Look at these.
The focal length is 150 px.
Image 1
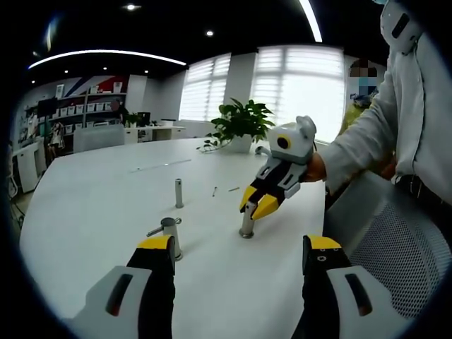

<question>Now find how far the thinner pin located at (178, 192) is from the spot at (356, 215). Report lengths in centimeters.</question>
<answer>37.8</answer>
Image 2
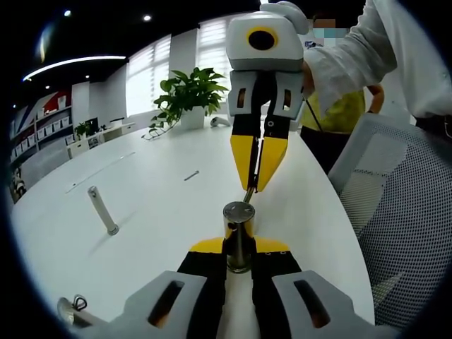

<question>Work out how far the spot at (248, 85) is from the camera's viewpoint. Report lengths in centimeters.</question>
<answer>13.4</answer>
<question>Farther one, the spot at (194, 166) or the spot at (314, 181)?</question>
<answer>spot at (194, 166)</answer>
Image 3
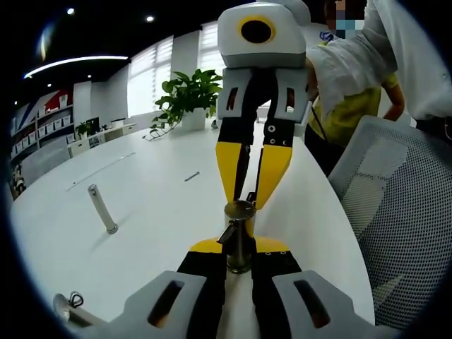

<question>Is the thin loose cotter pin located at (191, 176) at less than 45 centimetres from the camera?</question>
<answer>Yes</answer>
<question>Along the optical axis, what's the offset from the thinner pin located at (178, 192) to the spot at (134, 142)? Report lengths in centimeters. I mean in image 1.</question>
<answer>200.6</answer>
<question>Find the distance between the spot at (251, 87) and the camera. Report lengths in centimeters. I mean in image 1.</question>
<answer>254.1</answer>
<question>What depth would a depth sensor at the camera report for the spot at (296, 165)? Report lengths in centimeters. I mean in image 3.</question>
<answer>32.5</answer>
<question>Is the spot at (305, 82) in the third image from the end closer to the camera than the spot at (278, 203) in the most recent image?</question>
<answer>No</answer>
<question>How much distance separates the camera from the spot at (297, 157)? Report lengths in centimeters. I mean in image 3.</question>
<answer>38.0</answer>
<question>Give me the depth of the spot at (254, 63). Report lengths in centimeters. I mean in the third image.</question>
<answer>10.8</answer>
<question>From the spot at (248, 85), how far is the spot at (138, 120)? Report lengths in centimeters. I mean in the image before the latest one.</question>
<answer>380.3</answer>
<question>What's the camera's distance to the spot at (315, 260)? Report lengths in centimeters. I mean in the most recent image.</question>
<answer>10.8</answer>
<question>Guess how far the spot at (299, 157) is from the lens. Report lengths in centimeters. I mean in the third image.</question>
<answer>38.0</answer>
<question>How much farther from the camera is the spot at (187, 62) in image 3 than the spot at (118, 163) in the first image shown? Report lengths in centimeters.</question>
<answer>163.2</answer>
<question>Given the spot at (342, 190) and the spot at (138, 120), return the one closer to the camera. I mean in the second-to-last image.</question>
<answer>spot at (342, 190)</answer>
